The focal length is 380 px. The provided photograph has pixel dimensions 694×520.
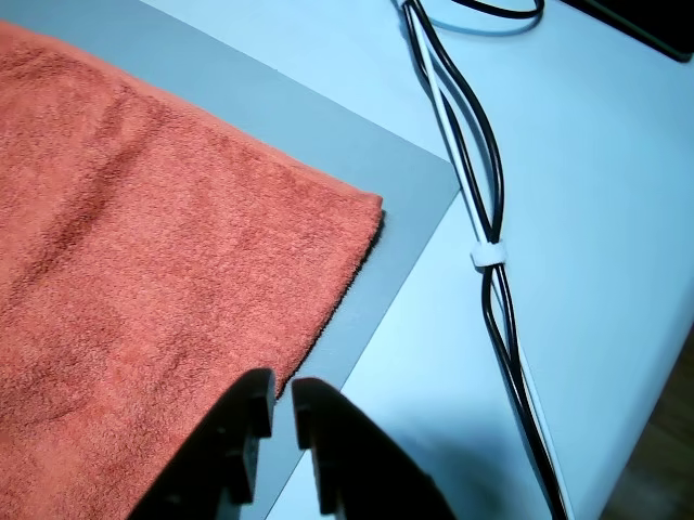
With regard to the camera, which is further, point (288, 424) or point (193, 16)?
point (193, 16)

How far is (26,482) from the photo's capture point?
0.20 m

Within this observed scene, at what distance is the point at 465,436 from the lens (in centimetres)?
19.7

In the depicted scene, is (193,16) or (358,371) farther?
(193,16)

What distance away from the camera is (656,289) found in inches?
7.96

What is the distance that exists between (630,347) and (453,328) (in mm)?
92

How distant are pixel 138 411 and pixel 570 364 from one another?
22.9 centimetres

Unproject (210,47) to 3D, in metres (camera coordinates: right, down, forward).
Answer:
(-0.065, -0.147, 0.234)

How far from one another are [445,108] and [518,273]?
0.329ft

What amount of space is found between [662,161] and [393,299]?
172 millimetres

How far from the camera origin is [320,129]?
0.22 meters

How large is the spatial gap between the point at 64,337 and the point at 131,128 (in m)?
0.12

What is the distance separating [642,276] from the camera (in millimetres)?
203

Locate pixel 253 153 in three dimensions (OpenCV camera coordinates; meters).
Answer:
(-0.036, -0.076, 0.216)

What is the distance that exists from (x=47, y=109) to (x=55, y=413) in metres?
0.18

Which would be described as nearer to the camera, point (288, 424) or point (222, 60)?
point (288, 424)

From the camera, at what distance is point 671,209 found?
0.680 ft

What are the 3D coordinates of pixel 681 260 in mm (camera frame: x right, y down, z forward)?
(200, -13, 203)

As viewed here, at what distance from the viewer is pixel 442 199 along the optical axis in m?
0.21

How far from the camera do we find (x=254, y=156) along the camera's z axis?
21.6 cm

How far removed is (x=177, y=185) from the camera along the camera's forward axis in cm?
21.6
